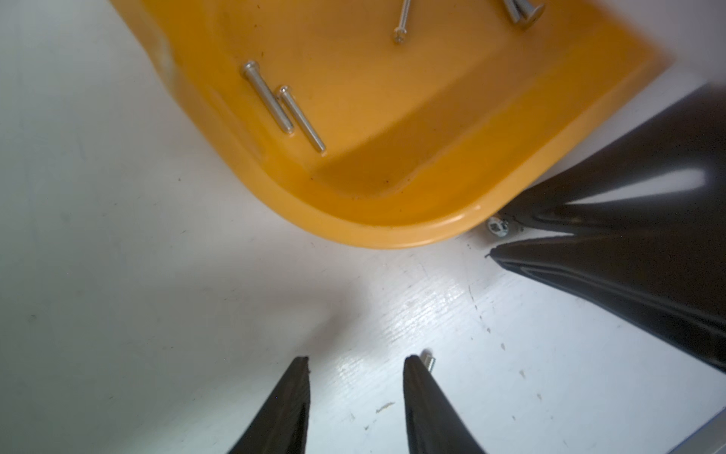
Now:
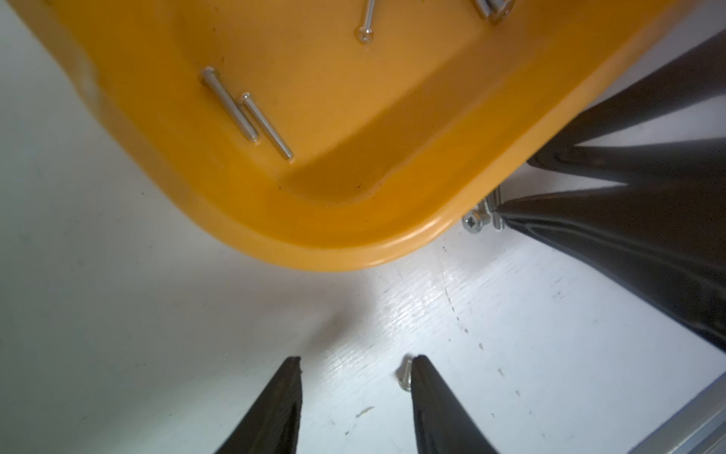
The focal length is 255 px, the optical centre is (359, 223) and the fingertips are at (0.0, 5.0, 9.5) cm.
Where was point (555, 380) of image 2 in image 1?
[577, 385]
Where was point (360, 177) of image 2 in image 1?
[388, 172]
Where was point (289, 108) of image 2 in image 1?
[323, 103]
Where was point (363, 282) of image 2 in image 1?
[388, 275]
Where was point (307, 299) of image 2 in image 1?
[326, 294]
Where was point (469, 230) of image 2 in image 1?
[492, 233]
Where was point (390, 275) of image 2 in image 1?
[415, 271]
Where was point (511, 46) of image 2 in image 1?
[538, 52]
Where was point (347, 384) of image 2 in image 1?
[369, 378]
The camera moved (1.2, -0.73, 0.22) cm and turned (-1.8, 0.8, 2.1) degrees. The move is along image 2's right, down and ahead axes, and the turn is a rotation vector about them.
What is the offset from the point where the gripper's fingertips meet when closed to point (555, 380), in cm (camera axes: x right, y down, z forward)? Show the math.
In image 1: (577, 385)
Lens distortion: small
Without the rotation = (577, 385) rotated by (1.8, -0.8, -2.1) degrees = (572, 364)
Disparity in x = 572 - 555 = 17 px
Pixels from centre = 572 - 359 = 213 px
Depth = (focal length * move right - pixels from centre * move ahead) / disparity = (255 * 1.2 - 213 * 0.22) / 17 = (306 - 46.86) / 17 = 259.14 / 17 = 15.2 cm
Right of the camera: about 11.7 cm
Down from the camera: about 8.8 cm
From the fingertips = (right, down, depth) - fingertips = (11.7, 8.8, 15.2) - (0.0, 5.0, 9.5) = (11.7, 3.8, 5.7) cm
Between the fingers? no
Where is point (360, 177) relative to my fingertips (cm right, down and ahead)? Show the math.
In image 1: (388, 172)
Lens distortion: small
Without the rotation = (388, 172) rotated by (1.8, -0.8, -2.1) degrees = (383, 163)
Disparity in x = 383 - 360 = 23 px
Pixels from centre = 383 - 359 = 24 px
Depth = (focal length * move right - pixels from centre * move ahead) / disparity = (255 * 1.2 - 24 * 0.22) / 23 = (306 - 5.28) / 23 = 300.72 / 23 = 13.1 cm
Right of the camera: about 0.0 cm
Down from the camera: about -2.2 cm
From the fingertips = (right, down, depth) - fingertips = (0.0, -2.2, 13.1) - (0.0, 5.0, 9.5) = (0.0, -7.2, 3.6) cm
Between the fingers? no
